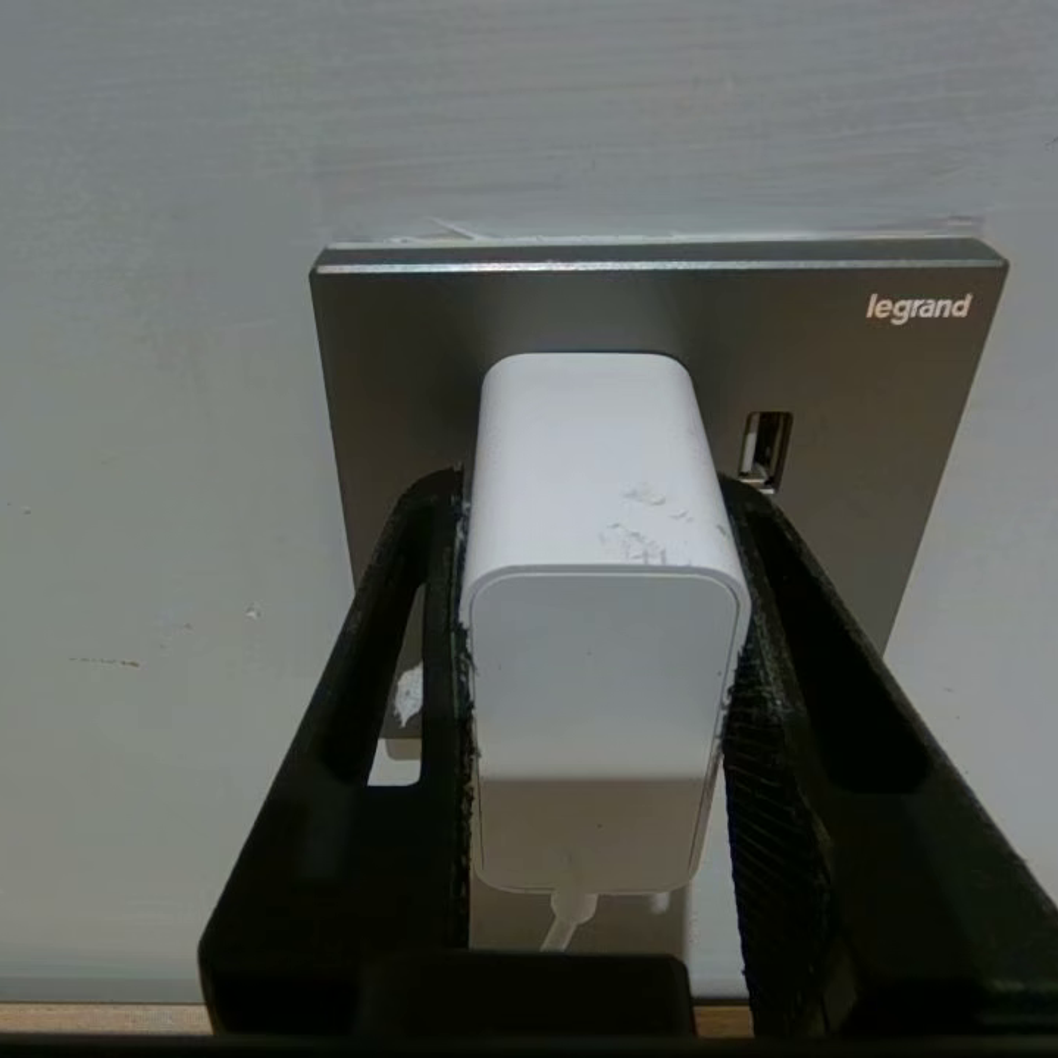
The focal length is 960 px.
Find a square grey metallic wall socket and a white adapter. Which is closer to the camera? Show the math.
Square grey metallic wall socket: pixel (825, 328), depth ≈ 13.1 cm
White adapter: pixel (601, 567), depth ≈ 9.6 cm
Comparison: 9.6 < 13.1
Answer: white adapter
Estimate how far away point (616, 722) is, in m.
0.11
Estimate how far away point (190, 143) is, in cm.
12.8
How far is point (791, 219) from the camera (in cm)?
13.3
